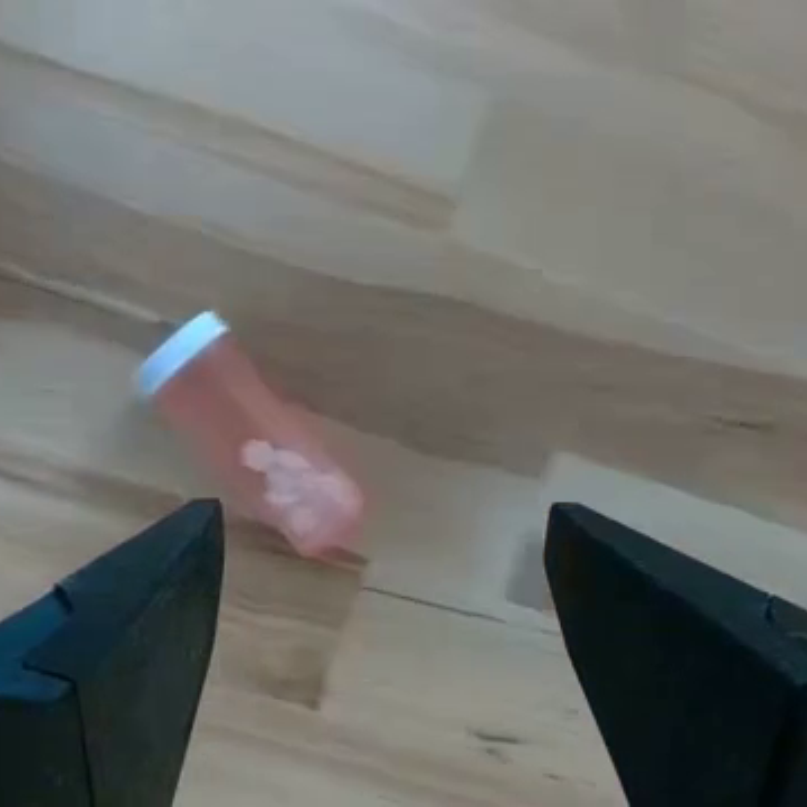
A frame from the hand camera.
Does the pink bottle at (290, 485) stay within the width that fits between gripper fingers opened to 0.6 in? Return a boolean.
False
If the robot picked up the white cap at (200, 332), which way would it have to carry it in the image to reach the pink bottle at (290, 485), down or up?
Down
